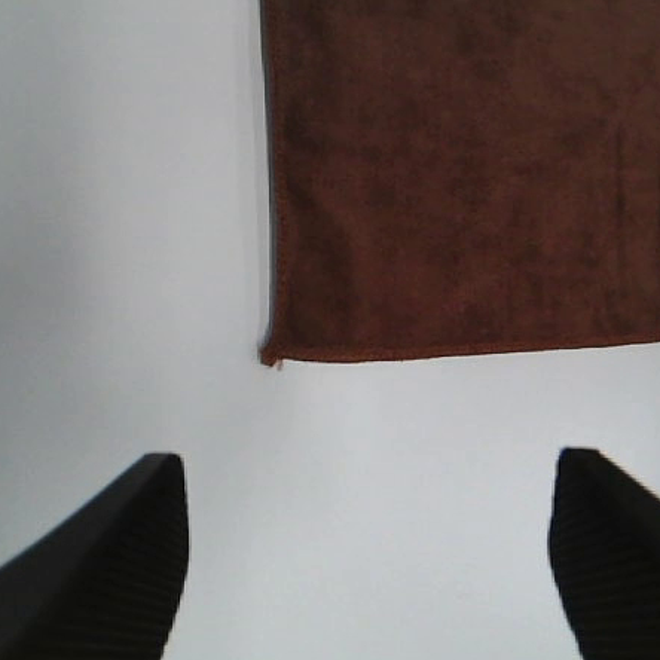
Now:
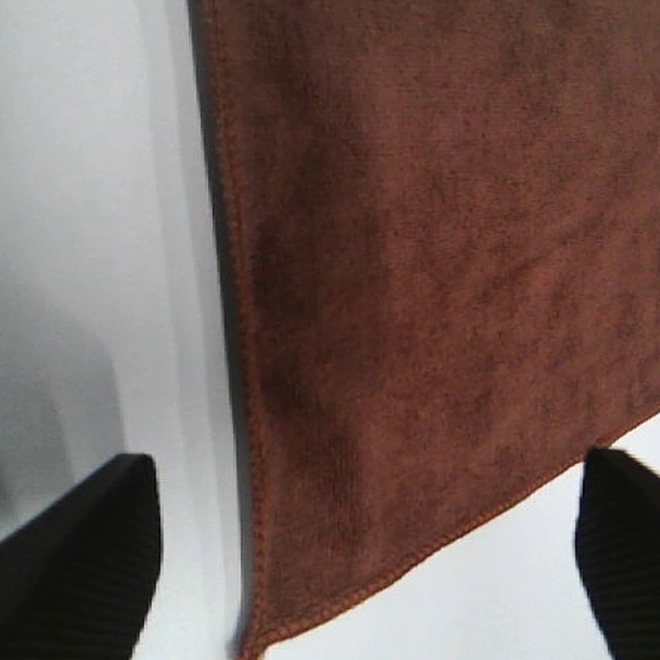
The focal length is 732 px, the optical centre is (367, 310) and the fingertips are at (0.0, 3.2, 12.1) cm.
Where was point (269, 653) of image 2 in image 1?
[286, 363]
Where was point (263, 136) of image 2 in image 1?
[295, 49]
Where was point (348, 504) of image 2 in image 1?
[344, 287]
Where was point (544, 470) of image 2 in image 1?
[511, 339]
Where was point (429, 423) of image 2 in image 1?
[407, 260]
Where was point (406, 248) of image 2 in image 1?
[388, 138]
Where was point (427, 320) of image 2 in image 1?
[404, 190]
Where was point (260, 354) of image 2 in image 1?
[288, 169]
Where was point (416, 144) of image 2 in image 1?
[396, 78]
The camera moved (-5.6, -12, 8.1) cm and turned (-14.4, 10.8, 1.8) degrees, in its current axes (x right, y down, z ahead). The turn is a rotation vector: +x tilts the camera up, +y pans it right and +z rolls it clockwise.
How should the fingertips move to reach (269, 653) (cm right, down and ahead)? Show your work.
Same point in image 1: (286, 363)
Lens distortion: small
Without the rotation = (286, 363) rotated by (14.4, -10.8, -1.8) degrees = (138, 180)
Shift in y = 180 - 653 = -473 px
Pixels from centre = 180 - 310 = -130 px
Depth = (focal length * move down - pixels from centre * move ahead) / shift = (732 * (-12) - (-130) * 8.1) / (-473) = (-8784 - (-1053)) / (-473) = -7731 / (-473) = 16.3 cm
Right of the camera = (x - centre x) * depth / focal length = (269 - 367) * 16.3 / 732 = -2.2 cm
Down from the camera = (y - centre y) * depth / focal length = (653 - 310) * 16.3 / 732 = 7.6 cm
From the fingertips = (right, down, depth) - fingertips = (-2.2, 7.6, 16.3) - (0.0, 3.2, 12.1) = (-2.2, 4.4, 4.2) cm
Between the fingers? no
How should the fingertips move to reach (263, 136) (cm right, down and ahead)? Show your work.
Same point in image 1: (295, 49)
Lens distortion: small
Without the rotation = (295, 49) rotated by (14.4, -10.8, -1.8) degrees = (117, -197)
Shift in y = -197 - 136 = -333 px
Pixels from centre = -197 - 310 = -507 px
Depth = (focal length * move down - pixels from centre * move ahead) / shift = (732 * (-12) - (-507) * 8.1) / (-333) = (-8784 - (-4106.7)) / (-333) = -4677.3 / (-333) = 14.0 cm
Right of the camera = (x - centre x) * depth / focal length = (263 - 367) * 14.0 / 732 = -2.0 cm
Down from the camera = (y - centre y) * depth / focal length = (136 - 310) * 14.0 / 732 = -3.3 cm
From the fingertips = (right, down, depth) - fingertips = (-2.0, -3.3, 14.0) - (0.0, 3.2, 12.1) = (-2.0, -6.5, 1.9) cm
Between the fingers? no
